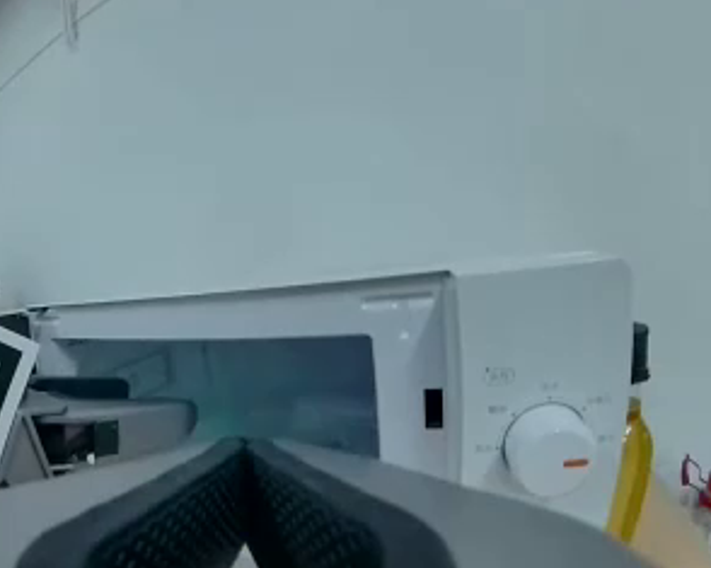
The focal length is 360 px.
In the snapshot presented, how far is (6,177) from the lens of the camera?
1080 millimetres

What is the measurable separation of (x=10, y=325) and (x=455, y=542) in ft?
1.110

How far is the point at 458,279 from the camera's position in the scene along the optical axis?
0.163 meters

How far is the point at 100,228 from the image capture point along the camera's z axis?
3.205ft

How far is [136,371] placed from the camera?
0.391 metres

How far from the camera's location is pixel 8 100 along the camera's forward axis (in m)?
1.032

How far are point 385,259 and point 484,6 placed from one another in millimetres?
616

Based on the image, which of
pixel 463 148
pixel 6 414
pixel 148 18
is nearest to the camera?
pixel 6 414

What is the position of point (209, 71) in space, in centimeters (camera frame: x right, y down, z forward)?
(-37.4, -58.5, 83.9)

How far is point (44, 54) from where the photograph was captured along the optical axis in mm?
956

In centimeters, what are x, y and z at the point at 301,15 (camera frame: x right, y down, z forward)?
(-10.3, -67.3, 77.9)

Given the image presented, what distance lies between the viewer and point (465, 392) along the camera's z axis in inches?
6.60

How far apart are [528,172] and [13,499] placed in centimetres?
85.9

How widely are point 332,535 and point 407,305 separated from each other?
133mm

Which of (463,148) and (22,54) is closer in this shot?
(463,148)

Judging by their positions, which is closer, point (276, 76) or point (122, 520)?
point (122, 520)

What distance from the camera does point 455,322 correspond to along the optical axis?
168 mm

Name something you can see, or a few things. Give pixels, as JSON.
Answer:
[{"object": "yellow oil bottle", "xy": [629, 458]}]
